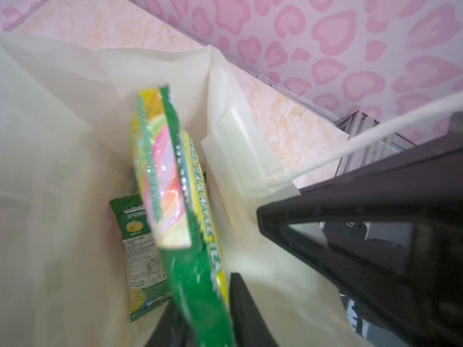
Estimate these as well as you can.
Q: For alignment with the green packet at (148,286), how should the TCP move sideways and vertically in the tool frame?
A: About 7.3 centimeters to the left and 12.5 centimeters down.
Q: Could you estimate how far the green packet at (148,286) is from the camera?
A: It's about 22.7 centimeters away.
